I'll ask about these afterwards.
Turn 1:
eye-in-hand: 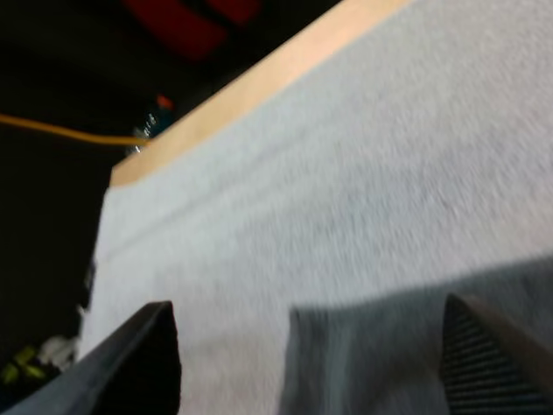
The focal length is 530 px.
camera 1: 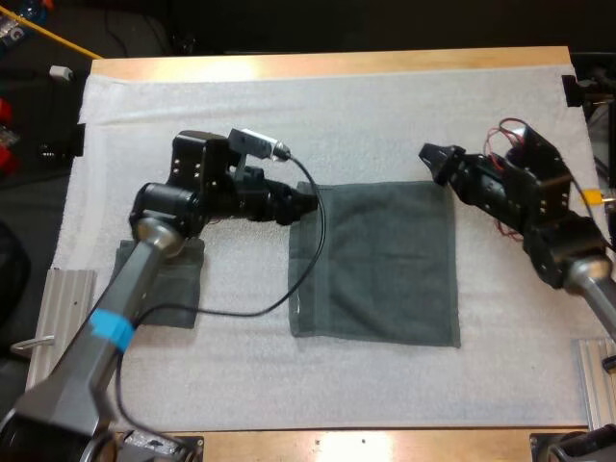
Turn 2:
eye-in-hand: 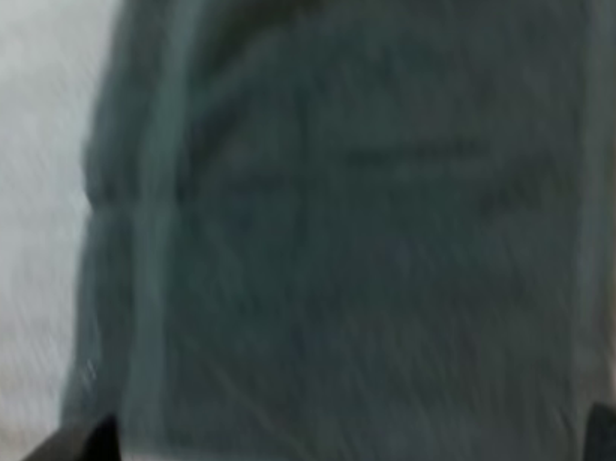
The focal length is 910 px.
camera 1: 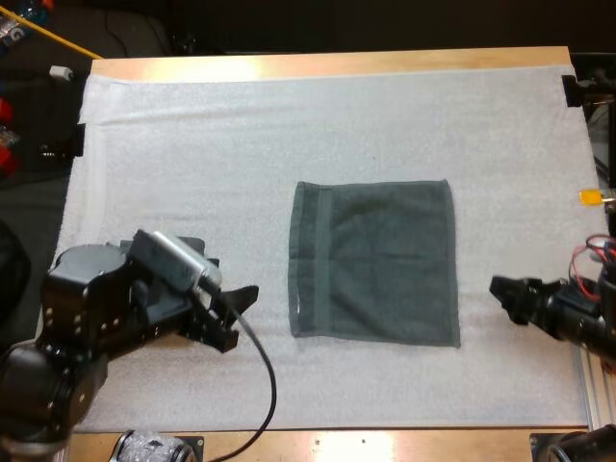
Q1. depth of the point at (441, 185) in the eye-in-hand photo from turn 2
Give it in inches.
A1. 15.7 in.

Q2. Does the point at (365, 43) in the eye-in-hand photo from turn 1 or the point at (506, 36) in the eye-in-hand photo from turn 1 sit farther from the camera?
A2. The point at (365, 43) in the eye-in-hand photo from turn 1.

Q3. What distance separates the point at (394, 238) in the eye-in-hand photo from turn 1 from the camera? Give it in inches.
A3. 15.1 in.

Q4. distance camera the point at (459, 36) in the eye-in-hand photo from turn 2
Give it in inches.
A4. 16.2 in.

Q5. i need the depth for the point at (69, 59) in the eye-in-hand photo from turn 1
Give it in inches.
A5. 46.0 in.

